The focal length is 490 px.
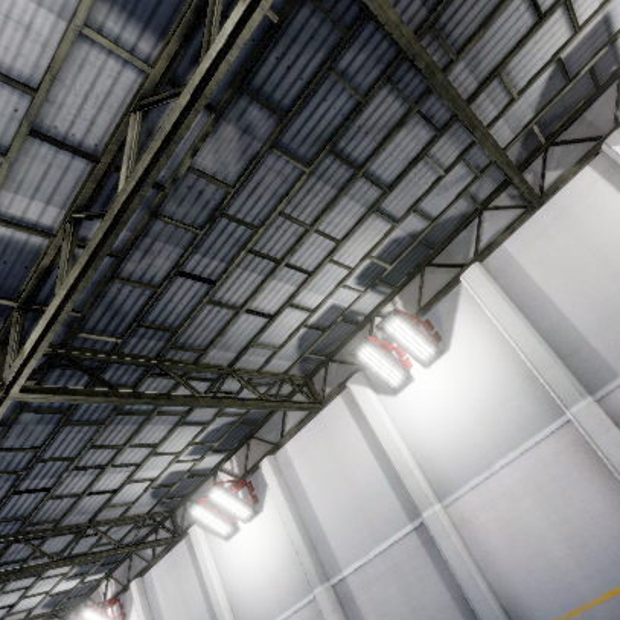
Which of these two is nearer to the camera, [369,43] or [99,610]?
[369,43]

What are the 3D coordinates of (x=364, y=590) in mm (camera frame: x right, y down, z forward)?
(1385, 7018, 11498)

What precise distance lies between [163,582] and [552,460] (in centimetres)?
1406

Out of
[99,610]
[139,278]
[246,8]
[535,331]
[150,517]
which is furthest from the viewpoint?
[99,610]

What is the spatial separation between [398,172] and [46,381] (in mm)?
7938

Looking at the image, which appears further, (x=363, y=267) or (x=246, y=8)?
(x=363, y=267)

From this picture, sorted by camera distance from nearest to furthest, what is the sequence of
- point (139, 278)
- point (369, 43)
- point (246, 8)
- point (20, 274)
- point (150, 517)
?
1. point (246, 8)
2. point (369, 43)
3. point (20, 274)
4. point (139, 278)
5. point (150, 517)

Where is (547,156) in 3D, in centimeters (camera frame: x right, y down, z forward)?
(533, -339, 1067)

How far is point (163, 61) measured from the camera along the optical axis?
646cm

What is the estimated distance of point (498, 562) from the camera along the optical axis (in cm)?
950

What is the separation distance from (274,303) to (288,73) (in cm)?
497

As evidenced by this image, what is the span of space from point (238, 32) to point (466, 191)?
680cm

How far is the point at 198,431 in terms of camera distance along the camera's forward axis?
45.7 feet

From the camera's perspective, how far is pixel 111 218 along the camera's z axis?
6574mm

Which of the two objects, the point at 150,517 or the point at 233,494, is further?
the point at 150,517

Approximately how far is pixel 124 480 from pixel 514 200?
12.8m

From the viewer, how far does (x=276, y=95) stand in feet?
24.7

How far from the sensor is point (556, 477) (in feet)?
29.8

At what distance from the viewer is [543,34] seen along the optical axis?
28.3ft

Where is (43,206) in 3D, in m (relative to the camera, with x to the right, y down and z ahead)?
(-3.64, -1.38, 7.40)

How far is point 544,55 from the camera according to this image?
353 inches

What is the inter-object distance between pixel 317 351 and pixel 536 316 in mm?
5829

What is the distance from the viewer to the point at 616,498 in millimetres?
8324
